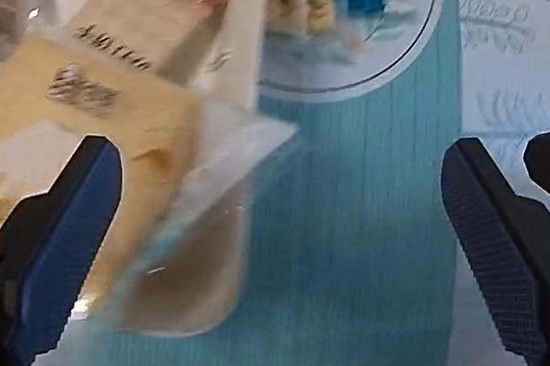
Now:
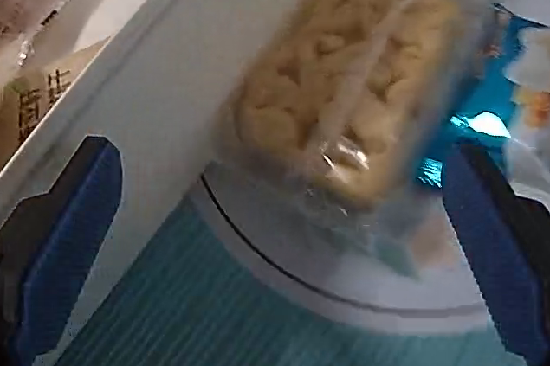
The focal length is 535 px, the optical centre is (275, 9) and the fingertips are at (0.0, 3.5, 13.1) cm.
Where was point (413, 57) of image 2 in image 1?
out of view
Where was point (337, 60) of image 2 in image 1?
out of view
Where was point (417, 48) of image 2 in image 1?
out of view
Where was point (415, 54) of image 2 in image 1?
out of view
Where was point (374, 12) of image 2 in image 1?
out of view
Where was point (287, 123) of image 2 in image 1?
[274, 5]
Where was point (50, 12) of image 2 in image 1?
out of view
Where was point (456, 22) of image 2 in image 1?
out of view
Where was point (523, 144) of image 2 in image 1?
out of view
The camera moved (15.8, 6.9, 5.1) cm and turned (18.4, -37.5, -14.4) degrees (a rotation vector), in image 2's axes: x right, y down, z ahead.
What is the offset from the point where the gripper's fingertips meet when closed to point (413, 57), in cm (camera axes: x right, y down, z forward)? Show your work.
Match in image 1: out of view, so can't triangulate
Depth by eye ≈ 16.9 cm
Right of the camera ≈ 4.5 cm
Down from the camera ≈ 1.6 cm
From the fingertips = (right, down, depth) - fingertips = (4.5, 1.6, 16.9) - (0.0, 3.5, 13.1) = (4.5, -1.9, 3.8) cm
If I closed now, would that point be between the fingertips? no
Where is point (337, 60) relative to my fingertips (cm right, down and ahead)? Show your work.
Match in image 1: out of view, so can't triangulate
Depth by eye ≈ 17.5 cm
Right of the camera = (x - centre x) × depth / focal length = (337 - 275) × 17.5 / 535 = 2.0 cm
Down from the camera = (y - centre y) × depth / focal length = (60 - 9) × 17.5 / 535 = 1.7 cm
From the fingertips = (right, down, depth) - fingertips = (2.0, 1.7, 17.5) - (0.0, 3.5, 13.1) = (2.0, -1.8, 4.4) cm
If I closed now, would that point be between the fingertips? no
